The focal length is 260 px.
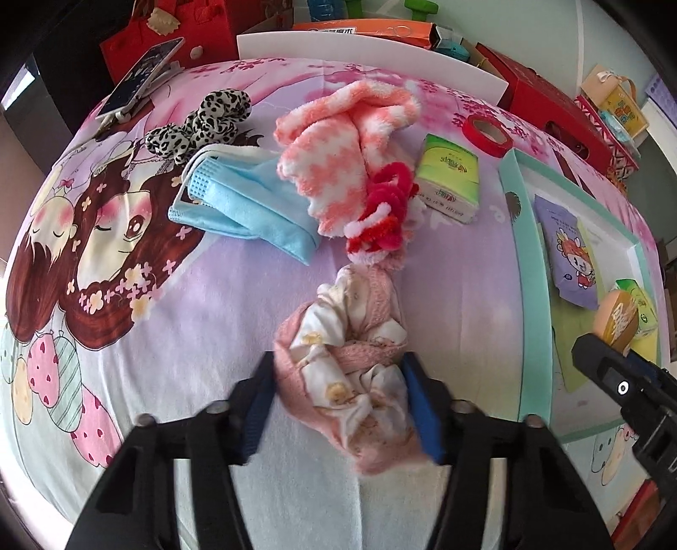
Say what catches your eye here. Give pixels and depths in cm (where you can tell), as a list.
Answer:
- pink bundled cloth (351, 360): 10.7 cm
- pink-and-white fluffy sock (343, 144): 12.0 cm
- phone (142, 78)
- red tape roll (487, 131): 21.1 cm
- blue face mask (241, 199): 11.2 cm
- leopard-print scrunchie (199, 125): 14.3 cm

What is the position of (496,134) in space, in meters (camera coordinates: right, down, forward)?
(0.174, -0.172, 0.207)

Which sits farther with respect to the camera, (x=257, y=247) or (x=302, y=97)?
(x=302, y=97)

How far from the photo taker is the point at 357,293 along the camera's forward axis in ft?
0.371

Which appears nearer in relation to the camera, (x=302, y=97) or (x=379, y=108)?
(x=379, y=108)

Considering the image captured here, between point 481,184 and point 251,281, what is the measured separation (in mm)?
192

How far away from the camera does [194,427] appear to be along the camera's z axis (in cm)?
6.3

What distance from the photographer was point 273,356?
0.110 m

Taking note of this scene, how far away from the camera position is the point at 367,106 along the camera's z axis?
130 mm

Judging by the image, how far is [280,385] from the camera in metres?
0.105

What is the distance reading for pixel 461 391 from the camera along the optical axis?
12.5 centimetres

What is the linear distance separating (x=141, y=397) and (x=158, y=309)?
5.3 cm

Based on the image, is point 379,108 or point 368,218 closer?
point 368,218

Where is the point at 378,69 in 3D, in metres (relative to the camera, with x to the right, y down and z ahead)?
(0.053, -0.285, 0.240)

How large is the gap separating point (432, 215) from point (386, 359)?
104mm

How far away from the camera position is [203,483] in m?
0.044

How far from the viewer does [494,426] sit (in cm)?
6.6

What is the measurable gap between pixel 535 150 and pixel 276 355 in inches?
14.24
